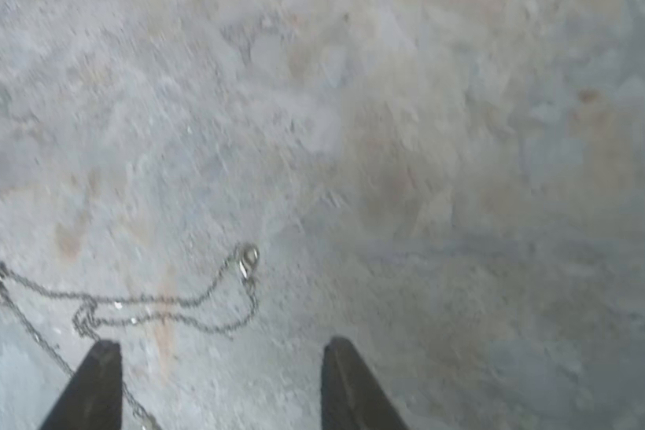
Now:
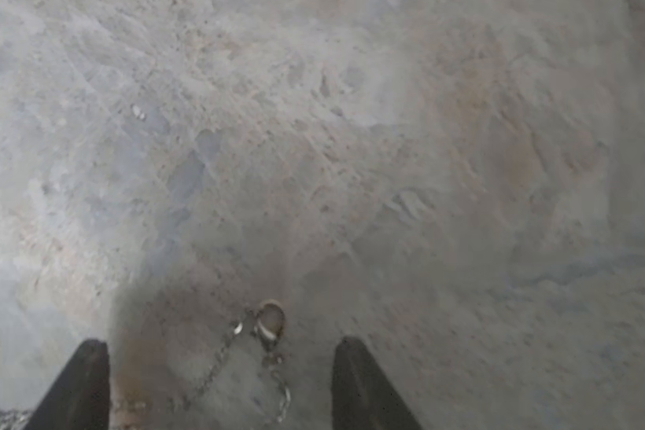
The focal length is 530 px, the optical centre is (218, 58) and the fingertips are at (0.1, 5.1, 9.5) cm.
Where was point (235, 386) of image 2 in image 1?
[225, 297]
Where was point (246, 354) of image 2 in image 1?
[233, 278]
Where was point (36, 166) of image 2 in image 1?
[131, 154]
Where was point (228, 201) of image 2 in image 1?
[233, 186]
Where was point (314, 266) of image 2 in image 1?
[277, 229]
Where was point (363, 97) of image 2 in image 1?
[313, 135]
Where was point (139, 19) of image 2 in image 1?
[196, 80]
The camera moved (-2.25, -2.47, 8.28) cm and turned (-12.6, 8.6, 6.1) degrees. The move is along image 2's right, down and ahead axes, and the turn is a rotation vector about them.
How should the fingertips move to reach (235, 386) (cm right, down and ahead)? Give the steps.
Same point in image 1: (225, 297)
Lens distortion: small
Without the rotation = (225, 297) rotated by (12.6, -8.6, -6.1) degrees = (165, 171)
Parallax in y = 171 - 386 = -215 px
Pixels from centre = 171 - 58 = 113 px
Depth = (focal length * move down - pixels from centre * move ahead) / parallax = (530 * (-2.47) - 113 * 8.28) / (-215) = (-1309.1 - 935.64) / (-215) = -2244.74 / (-215) = 10.4 cm
Right of the camera: about 0.4 cm
Down from the camera: about 5.9 cm
From the fingertips = (right, down, depth) - fingertips = (0.4, 5.9, 10.4) - (0.1, 5.1, 9.5) = (0.3, 0.8, 0.9) cm
Between the fingers? maybe
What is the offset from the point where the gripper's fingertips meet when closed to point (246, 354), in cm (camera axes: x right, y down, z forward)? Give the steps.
Same point in image 1: (233, 278)
Lens distortion: small
Without the rotation = (233, 278) rotated by (12.6, -8.6, -6.1) degrees = (171, 153)
Parallax in y = 153 - 354 = -201 px
Pixels from centre = 153 - 58 = 95 px
Depth = (focal length * move down - pixels from centre * move ahead) / parallax = (530 * (-2.47) - 95 * 8.28) / (-201) = (-1309.1 - 786.6) / (-201) = -2095.7 / (-201) = 10.4 cm
Right of the camera: about 0.6 cm
Down from the camera: about 5.4 cm
From the fingertips = (right, down, depth) - fingertips = (0.6, 5.4, 10.4) - (0.1, 5.1, 9.5) = (0.5, 0.3, 0.9) cm
Between the fingers? maybe
